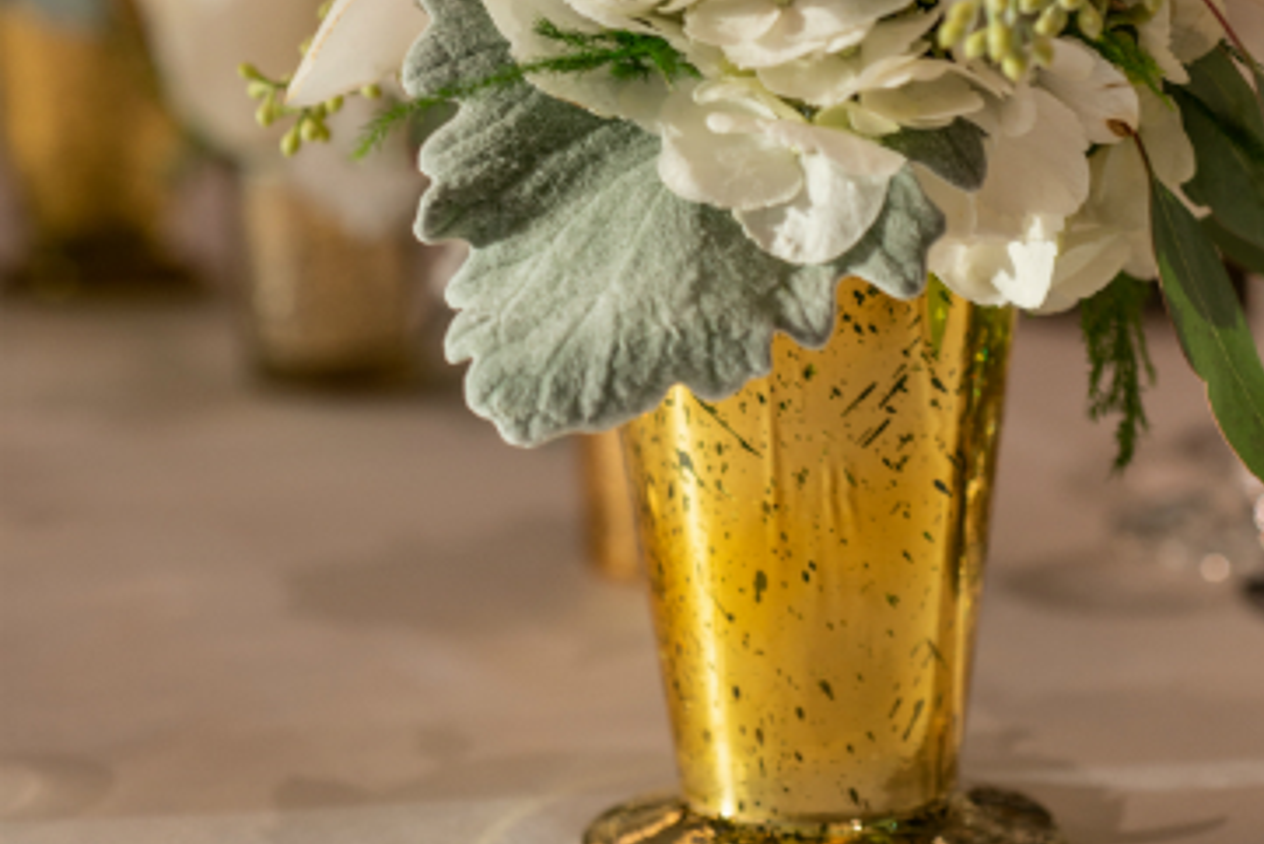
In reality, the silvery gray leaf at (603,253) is 77 millimetres wide.
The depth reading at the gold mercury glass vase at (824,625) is 683 millimetres.
